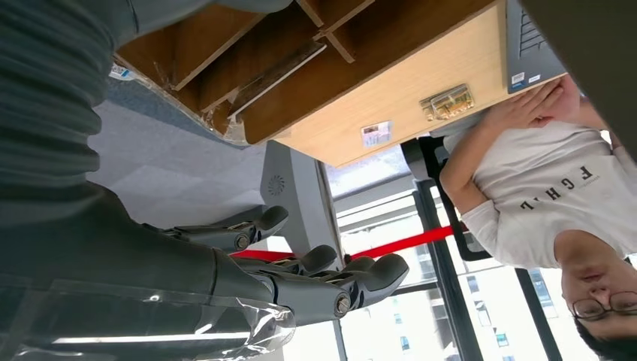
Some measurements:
between the spot at pixel (x=518, y=301) and the spot at pixel (x=292, y=61) which is further from camera
=> spot at pixel (x=518, y=301)
Is the spot at pixel (x=538, y=205) less than 1 m away from where the picture was taken?
=> yes
What is the depth value of the spot at pixel (x=297, y=104)? Give it in metres. Number only.
=> 0.21
How much distance separates the camera from the spot at pixel (x=529, y=277)? Give it in metres. Number only.
=> 3.10
distance from camera to the spot at pixel (x=294, y=183)? Give it in metres. Number only.
=> 1.39
Find the depth of the spot at pixel (x=158, y=220). Give it in metres. Number only.
=> 3.25
dist the spot at pixel (x=538, y=205) to the spot at pixel (x=292, y=61)? Give it in metres. Number only.
=> 0.84
